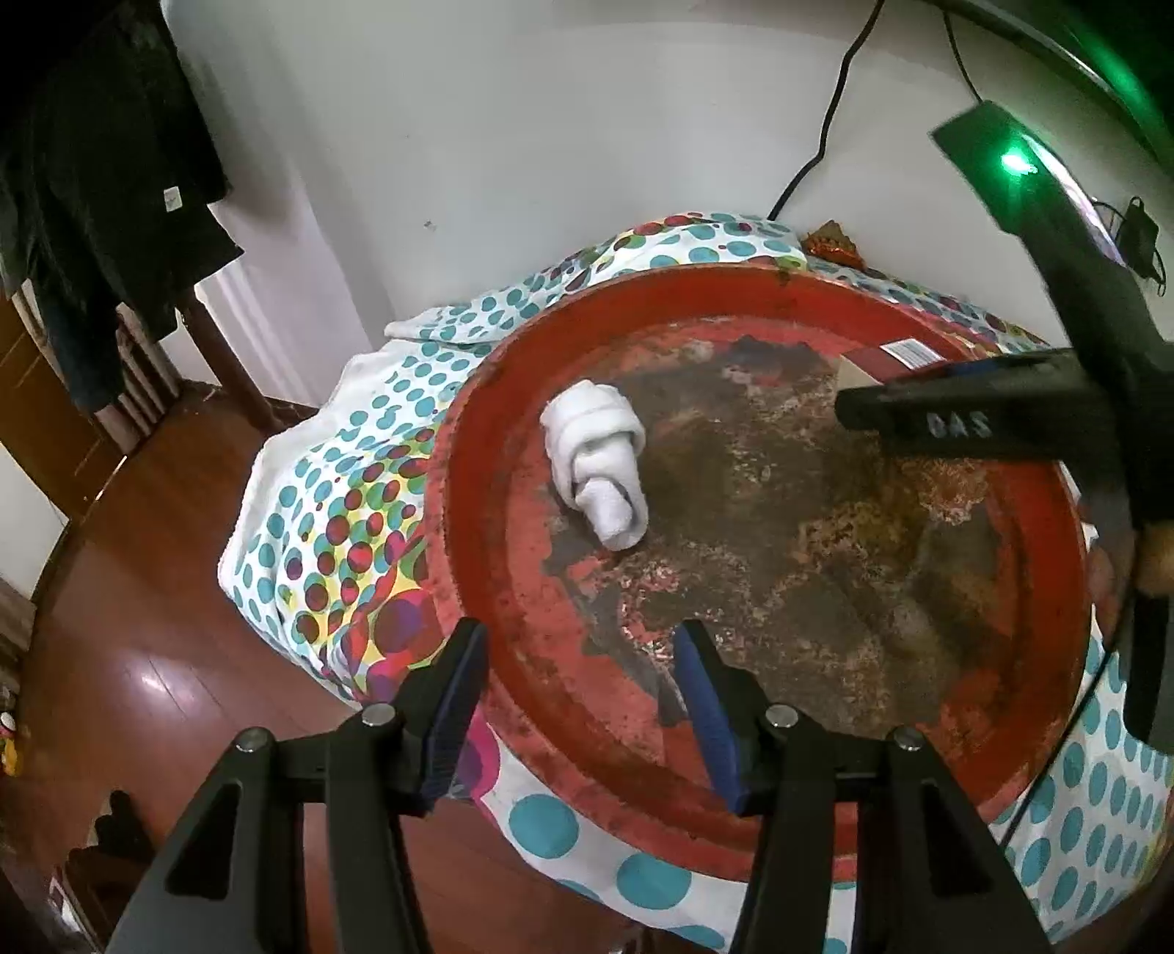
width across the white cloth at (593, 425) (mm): 33
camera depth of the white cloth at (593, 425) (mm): 166
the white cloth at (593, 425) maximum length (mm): 69
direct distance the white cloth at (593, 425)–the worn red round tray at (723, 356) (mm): 137
